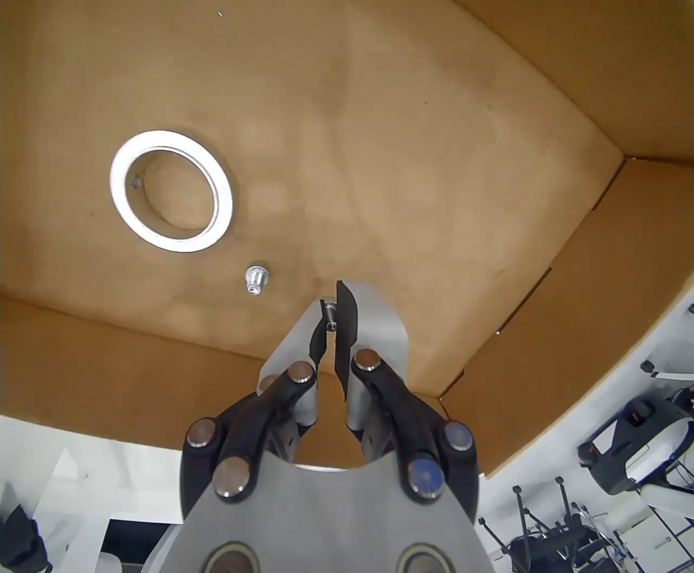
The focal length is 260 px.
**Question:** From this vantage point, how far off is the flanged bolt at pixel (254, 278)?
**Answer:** 13.9cm

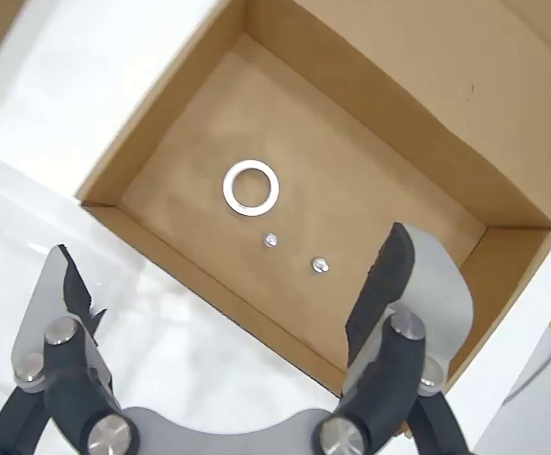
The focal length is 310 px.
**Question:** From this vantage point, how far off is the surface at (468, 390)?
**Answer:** 34.4cm

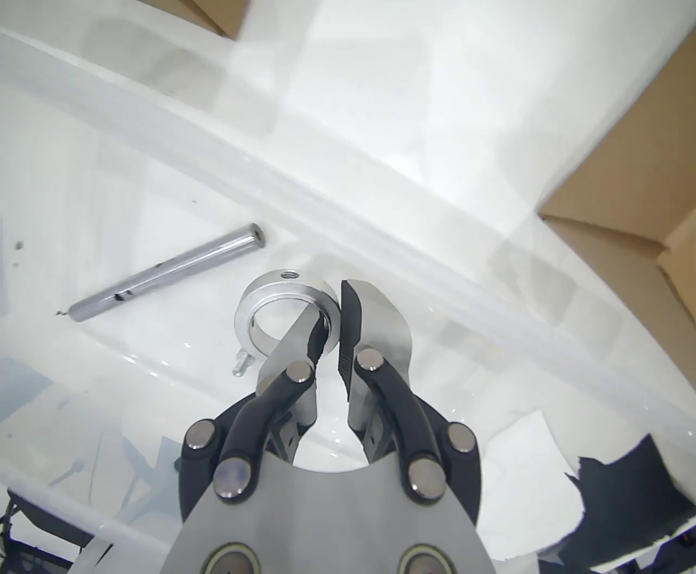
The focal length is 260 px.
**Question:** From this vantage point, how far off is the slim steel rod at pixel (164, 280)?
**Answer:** 16.1cm

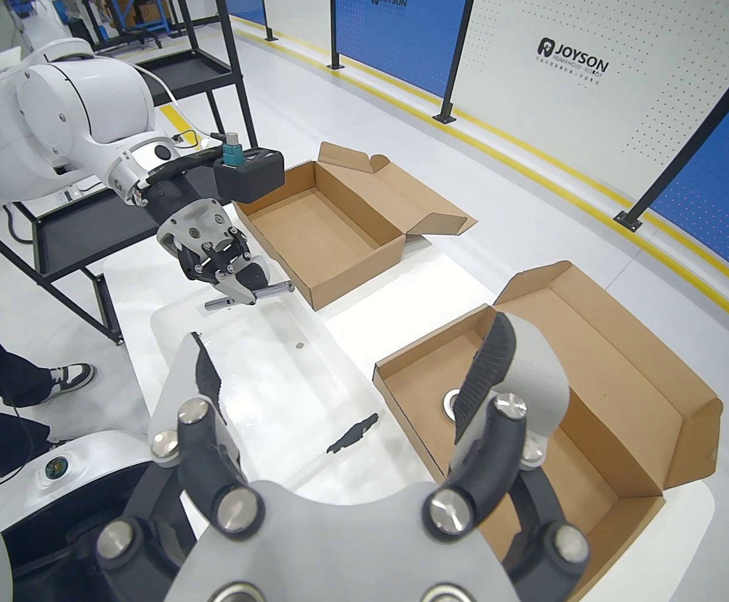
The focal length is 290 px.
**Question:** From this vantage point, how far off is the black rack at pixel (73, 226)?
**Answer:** 84.1cm

